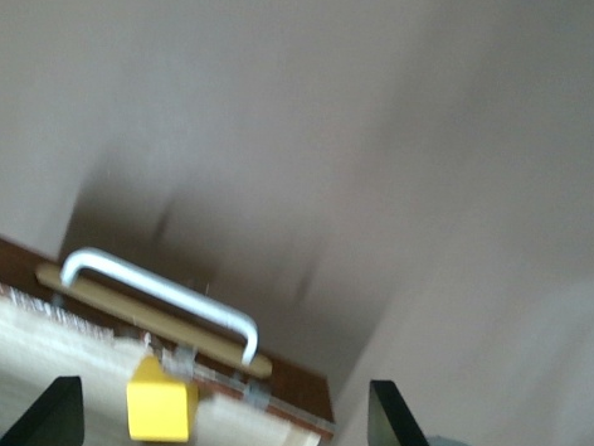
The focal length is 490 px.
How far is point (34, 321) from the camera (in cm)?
43.4
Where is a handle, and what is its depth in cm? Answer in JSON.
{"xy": [96, 260], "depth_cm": 39.4}
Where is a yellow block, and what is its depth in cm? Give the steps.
Pixel: (162, 402)
Edges: (127, 398), (196, 398)
Span in pixels = 196 − 127 = 69 px
Real span ≈ 5.7 cm
Depth = focal length × real span / span in pixels = 490 × 5.7 / 69 = 40.5 cm
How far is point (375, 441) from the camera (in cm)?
13.9
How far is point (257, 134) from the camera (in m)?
0.503
